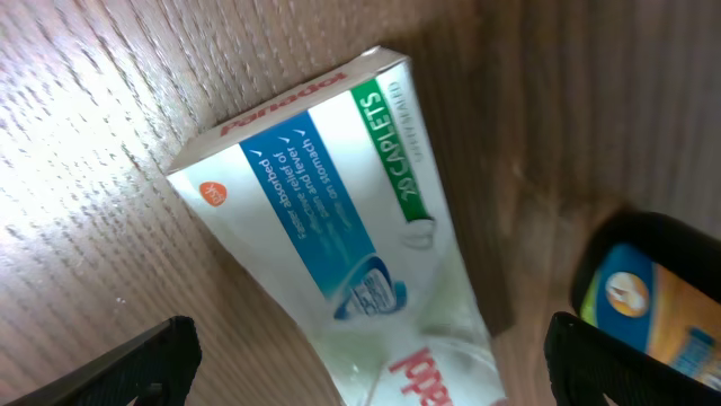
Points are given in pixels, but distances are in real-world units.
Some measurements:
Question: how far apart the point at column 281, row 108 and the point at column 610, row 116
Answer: 4.1 in

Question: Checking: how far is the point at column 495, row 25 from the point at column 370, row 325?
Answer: 3.3 in

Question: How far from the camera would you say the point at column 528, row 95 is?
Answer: 4.2 in

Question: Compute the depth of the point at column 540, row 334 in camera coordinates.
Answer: 3.3 in

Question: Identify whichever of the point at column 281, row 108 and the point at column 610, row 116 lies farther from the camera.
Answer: the point at column 610, row 116

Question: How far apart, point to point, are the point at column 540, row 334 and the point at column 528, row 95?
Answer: 2.6 in

